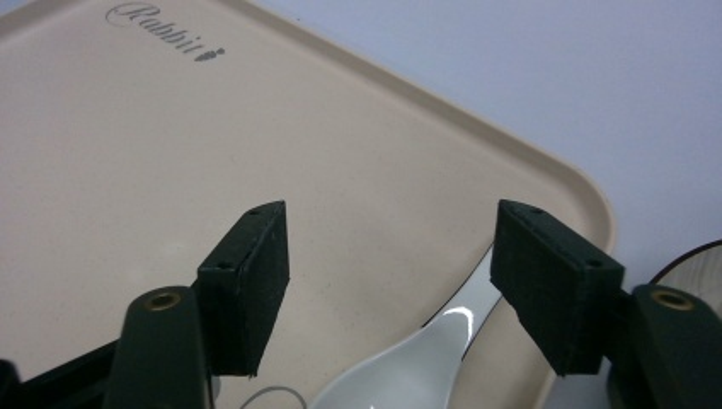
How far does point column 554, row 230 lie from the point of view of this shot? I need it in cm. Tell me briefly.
I'd say 8.1 cm.
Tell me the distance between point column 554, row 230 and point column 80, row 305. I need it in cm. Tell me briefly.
Around 18.1 cm.
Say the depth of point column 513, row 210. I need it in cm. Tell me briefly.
9.1 cm, roughly.
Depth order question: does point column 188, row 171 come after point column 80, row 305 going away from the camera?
Yes.
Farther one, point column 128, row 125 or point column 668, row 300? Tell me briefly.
Point column 128, row 125, I'd say.
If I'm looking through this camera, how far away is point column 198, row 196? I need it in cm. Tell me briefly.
Around 18.3 cm.
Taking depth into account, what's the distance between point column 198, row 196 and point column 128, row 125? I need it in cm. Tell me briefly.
Close to 6.9 cm.
